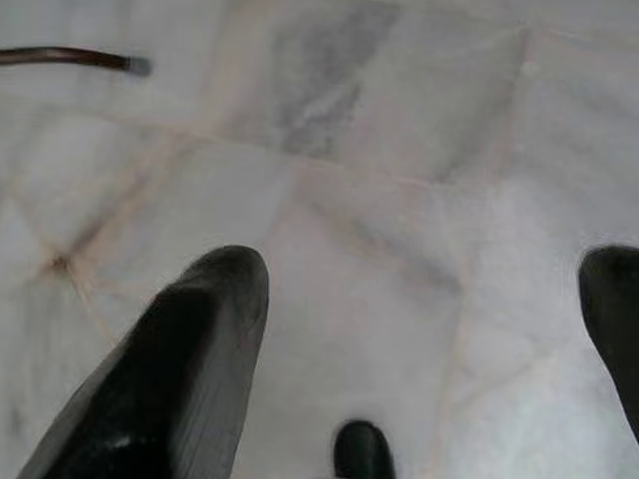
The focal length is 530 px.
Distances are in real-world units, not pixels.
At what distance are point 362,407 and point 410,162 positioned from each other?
0.321 metres

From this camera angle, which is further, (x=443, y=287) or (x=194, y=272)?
(x=443, y=287)

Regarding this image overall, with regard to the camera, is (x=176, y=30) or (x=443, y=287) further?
(x=176, y=30)

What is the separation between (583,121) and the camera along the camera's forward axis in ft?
2.220

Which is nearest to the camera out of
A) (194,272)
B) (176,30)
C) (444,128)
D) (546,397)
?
(194,272)

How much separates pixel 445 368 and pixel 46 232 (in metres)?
0.605

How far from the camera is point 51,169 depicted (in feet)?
2.720

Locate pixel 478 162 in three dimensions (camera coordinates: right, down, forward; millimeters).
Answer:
(211, -101, 685)

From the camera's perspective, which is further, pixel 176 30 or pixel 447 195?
pixel 176 30

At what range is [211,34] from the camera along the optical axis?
82.2 centimetres

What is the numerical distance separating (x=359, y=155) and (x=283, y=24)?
254 millimetres

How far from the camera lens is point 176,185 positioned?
77.3 centimetres

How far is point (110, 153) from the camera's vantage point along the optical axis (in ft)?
2.668

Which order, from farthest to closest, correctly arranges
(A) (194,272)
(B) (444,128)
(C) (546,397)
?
(B) (444,128) > (C) (546,397) > (A) (194,272)

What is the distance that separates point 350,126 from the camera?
729 mm

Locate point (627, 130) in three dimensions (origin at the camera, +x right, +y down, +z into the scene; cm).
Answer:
(40.5, -14.3, 66.5)

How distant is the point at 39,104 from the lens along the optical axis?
853mm

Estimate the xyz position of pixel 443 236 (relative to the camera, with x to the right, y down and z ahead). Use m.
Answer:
(0.161, -0.004, 0.677)

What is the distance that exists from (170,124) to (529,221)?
1.744 ft

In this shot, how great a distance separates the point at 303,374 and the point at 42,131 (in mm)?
559

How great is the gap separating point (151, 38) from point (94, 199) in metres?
0.268

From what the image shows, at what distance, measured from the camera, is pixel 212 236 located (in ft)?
2.420

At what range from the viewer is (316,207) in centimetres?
71.4
